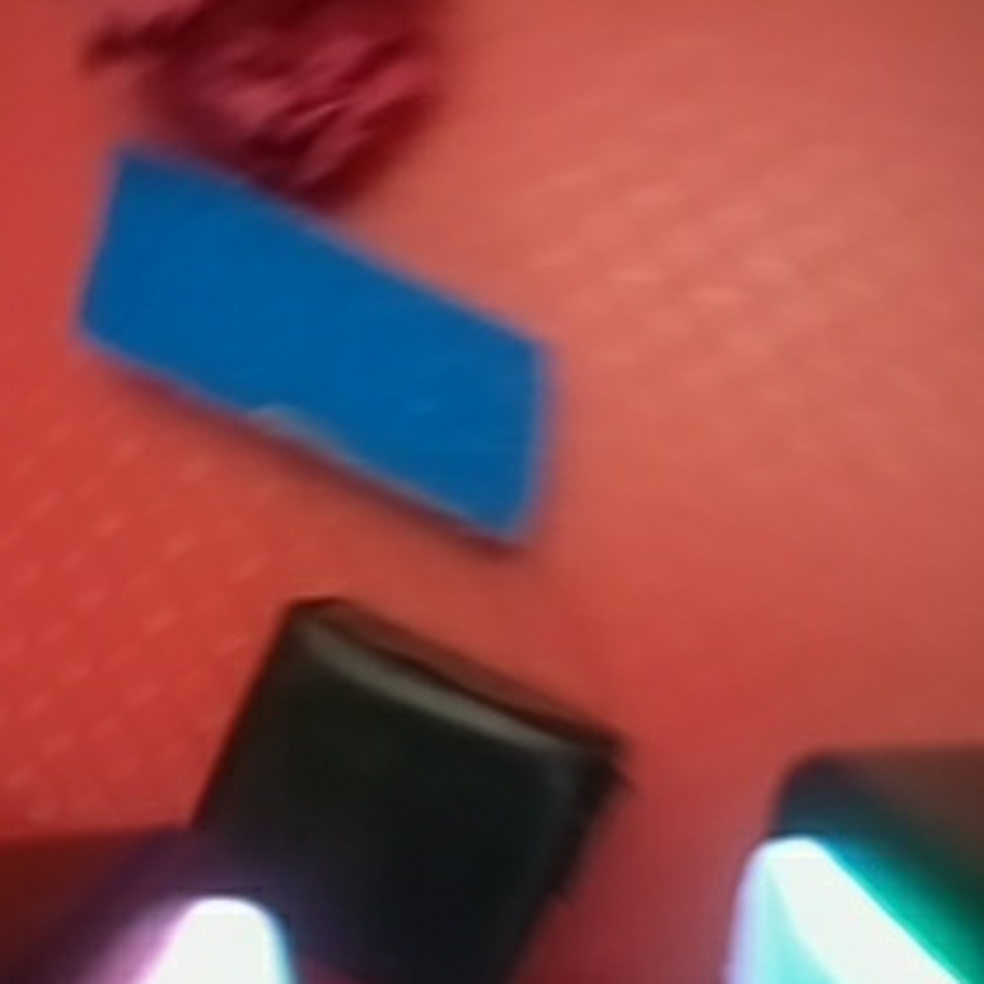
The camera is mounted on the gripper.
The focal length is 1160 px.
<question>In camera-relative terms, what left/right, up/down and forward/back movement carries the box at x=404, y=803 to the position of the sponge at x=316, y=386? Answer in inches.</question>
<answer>0.4 left, 2.0 up and 0.1 forward</answer>
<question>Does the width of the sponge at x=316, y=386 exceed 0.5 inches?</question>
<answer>yes</answer>
